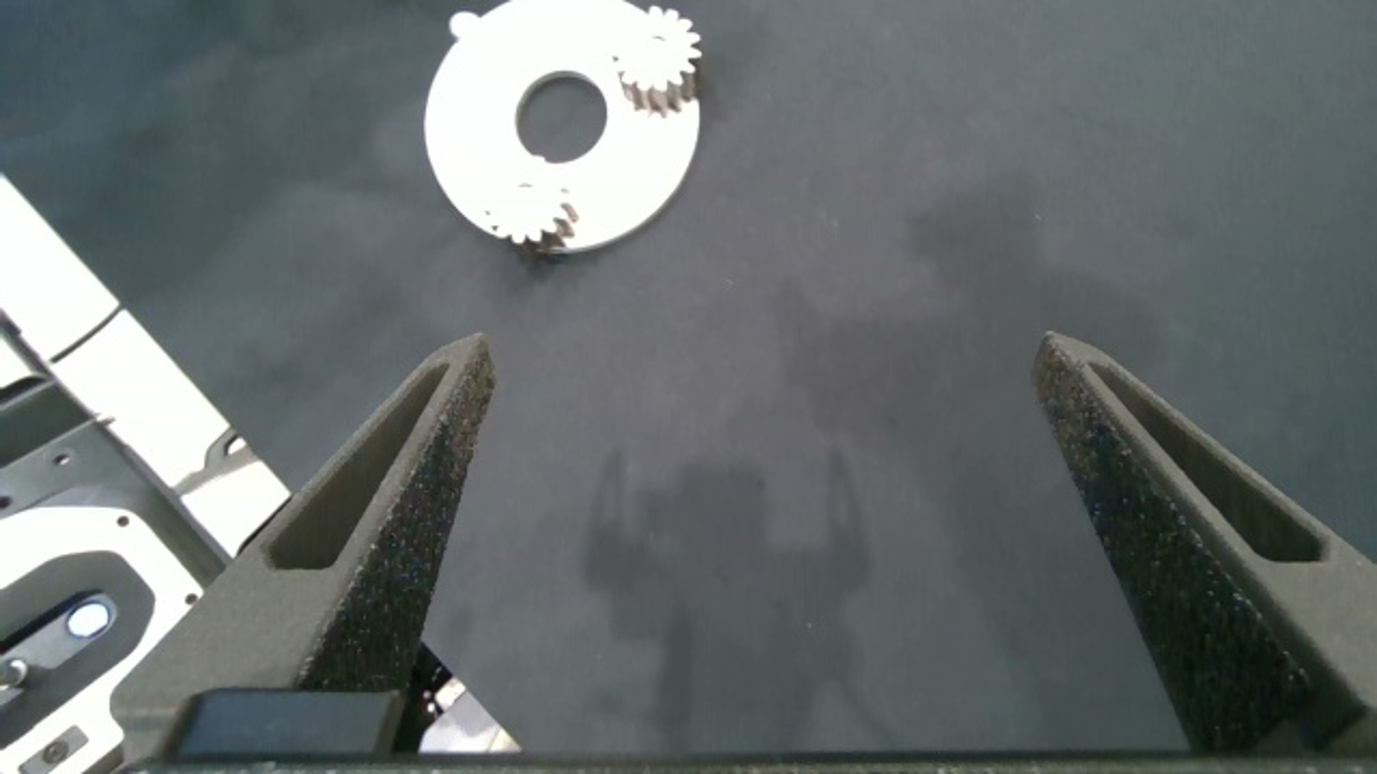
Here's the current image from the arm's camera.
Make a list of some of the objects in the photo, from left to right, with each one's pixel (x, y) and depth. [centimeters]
- white plastic gear: [534, 213]; 32.0 cm
- white plastic gear: [657, 61]; 33.5 cm

